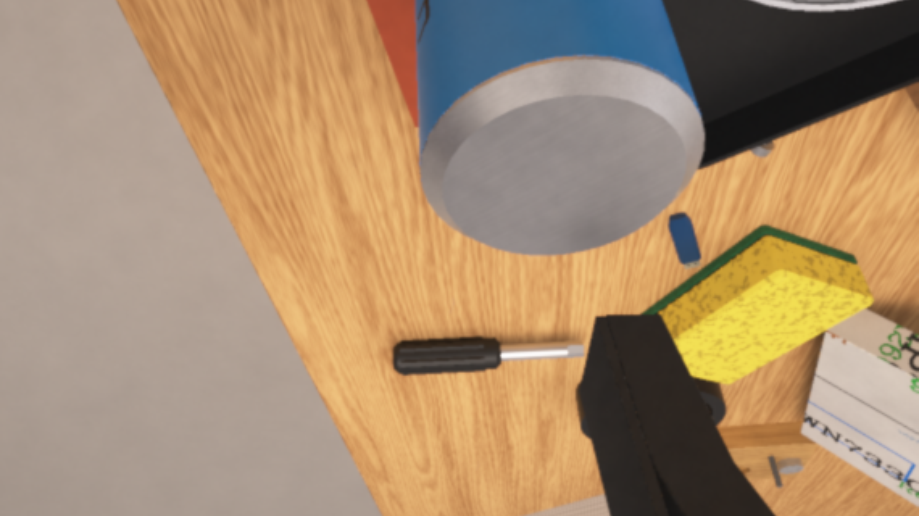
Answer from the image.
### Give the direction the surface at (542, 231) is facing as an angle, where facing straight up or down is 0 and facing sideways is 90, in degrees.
0 degrees

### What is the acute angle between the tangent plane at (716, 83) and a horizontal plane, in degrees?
0 degrees

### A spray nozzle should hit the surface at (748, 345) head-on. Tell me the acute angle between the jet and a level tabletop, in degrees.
90 degrees

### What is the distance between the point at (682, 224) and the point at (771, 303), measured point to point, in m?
0.062 meters

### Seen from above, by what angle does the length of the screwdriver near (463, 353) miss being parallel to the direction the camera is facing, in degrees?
90 degrees

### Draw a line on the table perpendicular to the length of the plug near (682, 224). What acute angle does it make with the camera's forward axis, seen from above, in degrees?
68 degrees

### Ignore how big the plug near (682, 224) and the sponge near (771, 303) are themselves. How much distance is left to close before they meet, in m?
0.006 meters

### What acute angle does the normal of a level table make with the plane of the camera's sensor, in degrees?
36 degrees

